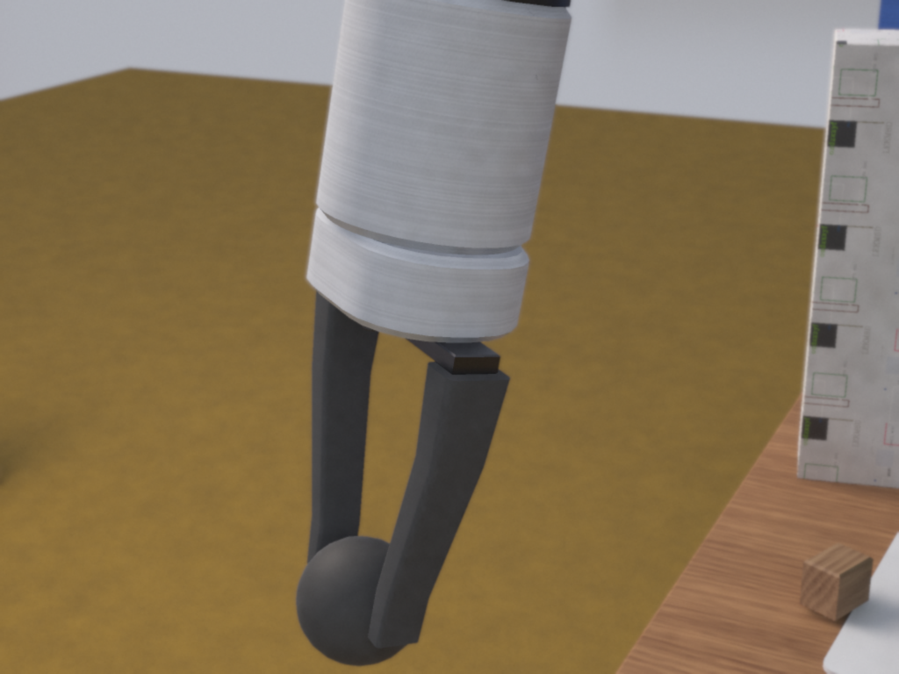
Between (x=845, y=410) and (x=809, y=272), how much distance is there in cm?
277.6

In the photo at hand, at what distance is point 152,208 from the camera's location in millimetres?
4222

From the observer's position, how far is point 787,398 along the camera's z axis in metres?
2.817

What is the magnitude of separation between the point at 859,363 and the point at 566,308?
2.460 metres

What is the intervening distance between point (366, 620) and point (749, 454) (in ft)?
7.284

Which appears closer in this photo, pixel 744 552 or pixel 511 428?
pixel 744 552

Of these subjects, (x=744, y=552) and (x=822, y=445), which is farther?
(x=822, y=445)

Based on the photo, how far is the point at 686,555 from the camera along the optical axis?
87.80 inches

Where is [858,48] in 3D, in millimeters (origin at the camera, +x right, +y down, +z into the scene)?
(241, -170, 814)

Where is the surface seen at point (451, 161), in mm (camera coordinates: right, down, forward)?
(1, -49, 384)

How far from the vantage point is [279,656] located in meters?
1.975

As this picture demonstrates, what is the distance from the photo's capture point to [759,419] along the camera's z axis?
2.721m

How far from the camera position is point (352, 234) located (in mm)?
404

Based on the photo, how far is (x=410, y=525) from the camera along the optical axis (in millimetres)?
413

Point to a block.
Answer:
(836, 581)

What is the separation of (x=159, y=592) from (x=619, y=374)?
118.8 cm

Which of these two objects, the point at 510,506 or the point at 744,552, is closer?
the point at 744,552

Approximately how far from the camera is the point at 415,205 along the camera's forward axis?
0.388 metres
